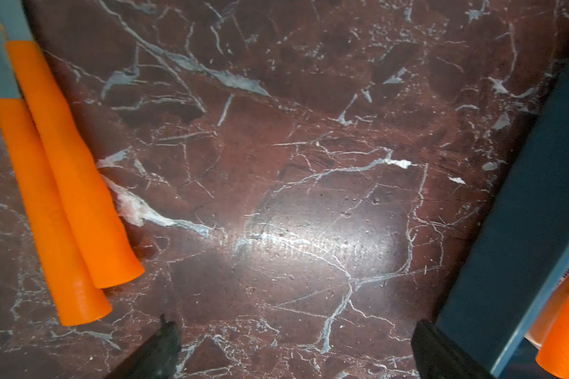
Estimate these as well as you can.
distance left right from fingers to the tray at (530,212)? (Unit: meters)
0.153 m right
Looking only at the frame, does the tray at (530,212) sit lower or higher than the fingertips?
higher
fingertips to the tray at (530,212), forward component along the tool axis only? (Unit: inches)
2.8 in
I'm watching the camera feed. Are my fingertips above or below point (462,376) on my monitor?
above
